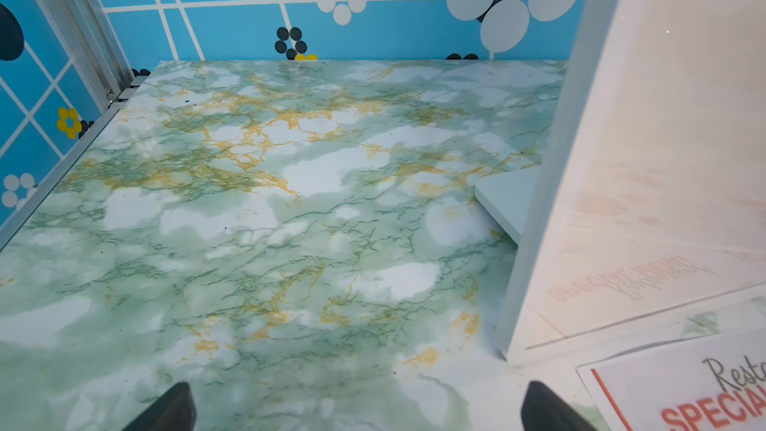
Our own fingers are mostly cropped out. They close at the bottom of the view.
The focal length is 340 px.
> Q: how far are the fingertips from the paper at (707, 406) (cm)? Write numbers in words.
twenty centimetres
